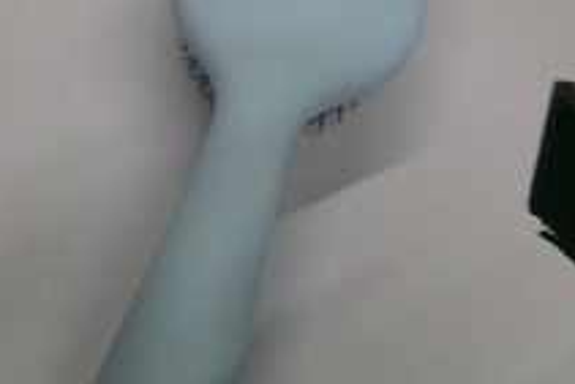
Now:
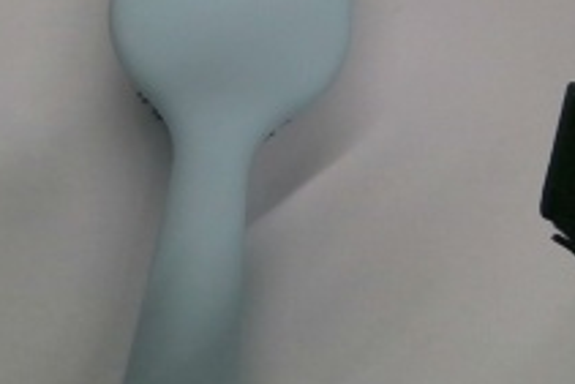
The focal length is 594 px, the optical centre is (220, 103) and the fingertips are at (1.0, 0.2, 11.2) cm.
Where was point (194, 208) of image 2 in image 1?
[227, 167]
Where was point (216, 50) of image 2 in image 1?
[277, 20]
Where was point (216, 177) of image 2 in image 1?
[256, 142]
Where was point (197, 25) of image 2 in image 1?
out of view
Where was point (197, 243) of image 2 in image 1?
[223, 204]
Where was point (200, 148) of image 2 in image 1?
[244, 111]
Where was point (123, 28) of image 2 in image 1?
out of view
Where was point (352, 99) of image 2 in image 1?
[412, 117]
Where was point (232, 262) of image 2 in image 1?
[259, 230]
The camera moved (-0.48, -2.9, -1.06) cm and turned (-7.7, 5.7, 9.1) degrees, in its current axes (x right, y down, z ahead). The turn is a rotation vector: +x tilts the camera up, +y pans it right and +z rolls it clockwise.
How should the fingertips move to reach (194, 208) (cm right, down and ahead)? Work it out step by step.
In image 1: (227, 167)
Lens distortion: small
Corrected for the turn = (227, 167) rotated by (7.7, -5.7, -9.1) degrees = (172, 90)
Disparity in y = 90 − 208 = -118 px
Pixels from centre = 90 − 103 = -13 px
Depth = (focal length × move down − pixels from centre × move ahead) ÷ disparity = (594 × (-2.9) − (-13) × (-1.06)) ÷ (-118) = (-1722.6 − 13.78) ÷ (-118) = -1736.38 ÷ (-118) = 14.7 cm
Right of the camera = (x − centre x) × depth ÷ focal length = (194 − 220) × 14.7 ÷ 594 = -0.6 cm
Down from the camera = (y − centre y) × depth ÷ focal length = (208 − 103) × 14.7 ÷ 594 = 2.6 cm
From the fingertips = (right, down, depth) − fingertips = (-0.6, 2.6, 14.7) − (1.0, 0.2, 11.2) = (-1.6, 2.4, 3.5) cm
Would closing now pinch that exact spot? no
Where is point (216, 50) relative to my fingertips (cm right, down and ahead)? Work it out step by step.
In image 1: (277, 20)
Lens distortion: small
Corrected for the turn = (277, 20) rotated by (7.7, -5.7, -9.1) degrees = (198, -66)
Disparity in y = -66 − 50 = -116 px
Pixels from centre = -66 − 103 = -169 px
Depth = (focal length × move down − pixels from centre × move ahead) ÷ disparity = (594 × (-2.9) − (-169) × (-1.06)) ÷ (-116) = (-1722.6 − 179.14) ÷ (-116) = -1901.74 ÷ (-116) = 16.4 cm
Right of the camera = (x − centre x) × depth ÷ focal length = (216 − 220) × 16.4 ÷ 594 = -0.1 cm
Down from the camera = (y − centre y) × depth ÷ focal length = (50 − 103) × 16.4 ÷ 594 = -1.5 cm
From the fingertips = (right, down, depth) − fingertips = (-0.1, -1.5, 16.4) − (1.0, 0.2, 11.2) = (-1.1, -1.7, 5.2) cm
Would closing now pinch that exact spot? no
